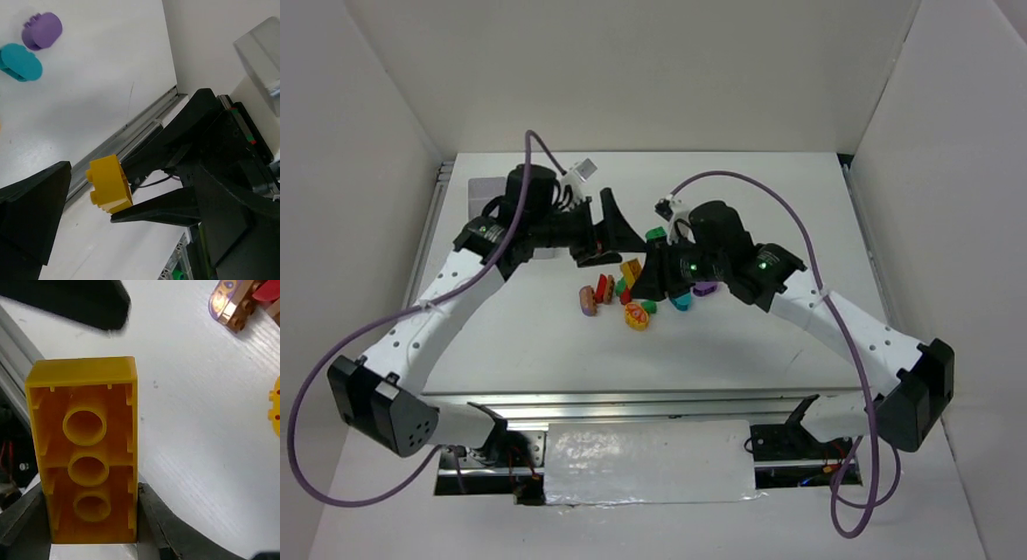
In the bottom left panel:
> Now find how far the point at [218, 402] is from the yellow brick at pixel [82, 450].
Roughly 0.280 m.
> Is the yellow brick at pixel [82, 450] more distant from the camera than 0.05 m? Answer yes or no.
Yes.
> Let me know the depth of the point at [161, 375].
Roughly 0.411 m.
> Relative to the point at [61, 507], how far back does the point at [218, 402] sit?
Roughly 0.247 m.
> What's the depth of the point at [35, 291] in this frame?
Roughly 0.128 m.
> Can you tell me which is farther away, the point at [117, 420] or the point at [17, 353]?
The point at [17, 353].
